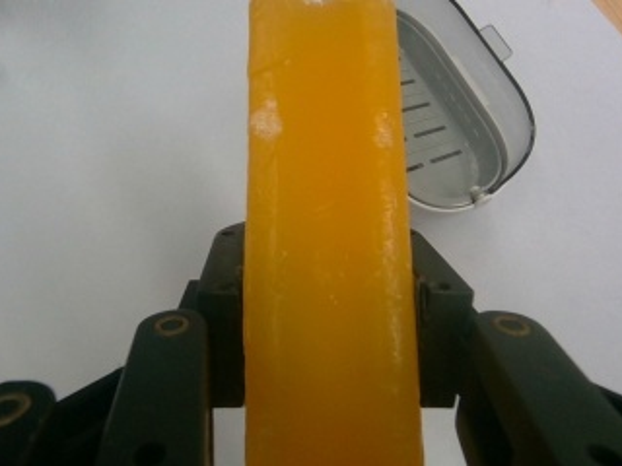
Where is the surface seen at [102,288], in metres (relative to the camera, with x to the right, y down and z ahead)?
(-0.110, 0.029, 0.215)

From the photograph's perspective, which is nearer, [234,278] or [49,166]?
[234,278]

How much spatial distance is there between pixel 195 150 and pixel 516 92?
16.9cm

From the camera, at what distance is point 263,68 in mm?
82

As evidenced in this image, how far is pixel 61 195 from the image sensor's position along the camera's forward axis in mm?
225

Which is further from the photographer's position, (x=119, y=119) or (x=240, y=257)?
(x=119, y=119)

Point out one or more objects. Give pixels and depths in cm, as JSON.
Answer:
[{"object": "orange soap", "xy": [327, 241], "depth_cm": 7.6}, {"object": "slotted dish", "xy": [459, 127], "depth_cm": 24.0}]

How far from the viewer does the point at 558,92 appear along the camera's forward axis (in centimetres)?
29.1

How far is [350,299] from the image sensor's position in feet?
0.246

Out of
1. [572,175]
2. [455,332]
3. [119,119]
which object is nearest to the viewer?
[455,332]

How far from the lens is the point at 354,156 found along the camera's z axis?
79mm

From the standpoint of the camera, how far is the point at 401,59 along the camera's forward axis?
24.6cm

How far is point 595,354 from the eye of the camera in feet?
0.792

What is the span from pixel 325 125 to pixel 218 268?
0.037 m

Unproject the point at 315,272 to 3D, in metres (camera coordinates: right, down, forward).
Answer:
(0.001, 0.007, 0.076)

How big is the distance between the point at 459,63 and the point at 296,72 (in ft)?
0.596

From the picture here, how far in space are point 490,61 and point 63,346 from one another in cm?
25.6

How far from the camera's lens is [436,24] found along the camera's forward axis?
0.233m
